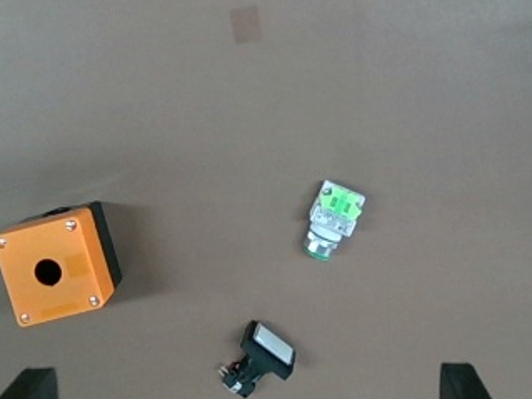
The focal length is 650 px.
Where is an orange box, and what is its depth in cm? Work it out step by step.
Pixel: (57, 257)
Endpoints: (3, 279), (113, 249)
Apparent span = √((113 − 3)² + (279 − 249)²) = 114 px
Actual span ≈ 8.7 cm
Distance from the camera = focal length × actual span ÷ apparent span = 650 × 8.7 ÷ 114 = 49.6 cm
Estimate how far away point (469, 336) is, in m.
0.586
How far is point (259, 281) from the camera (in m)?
0.576
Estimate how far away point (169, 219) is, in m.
0.569
